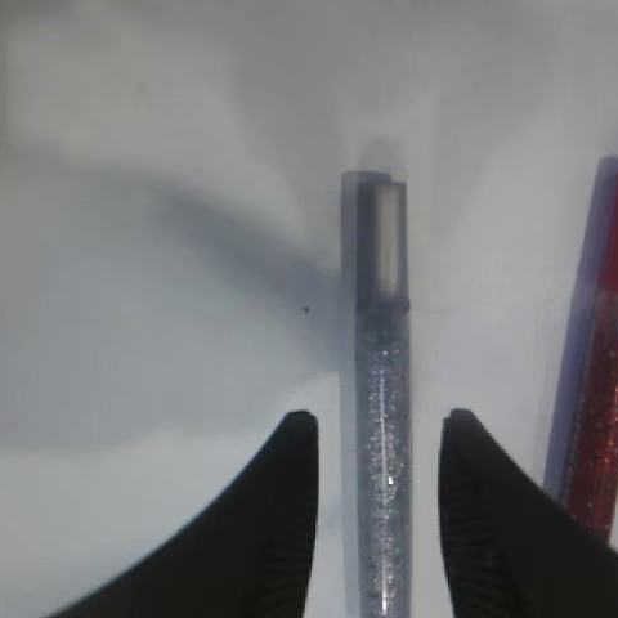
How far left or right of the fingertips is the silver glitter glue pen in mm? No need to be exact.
Right: 1 mm.
